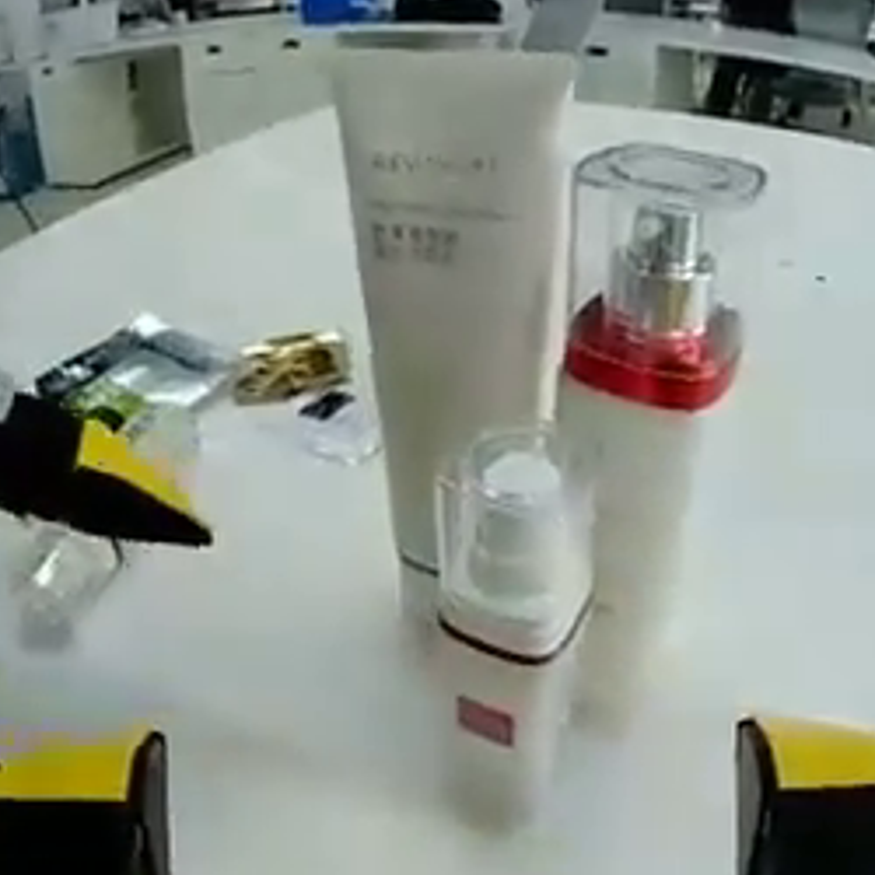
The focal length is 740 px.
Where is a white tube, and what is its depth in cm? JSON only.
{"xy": [449, 131], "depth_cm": 16.3}
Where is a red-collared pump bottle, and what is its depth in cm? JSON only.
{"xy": [659, 215], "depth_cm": 14.7}
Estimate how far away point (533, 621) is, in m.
0.14
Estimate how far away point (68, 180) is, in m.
3.31
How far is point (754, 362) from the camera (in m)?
0.40
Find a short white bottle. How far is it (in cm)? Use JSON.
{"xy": [512, 495], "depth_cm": 13.7}
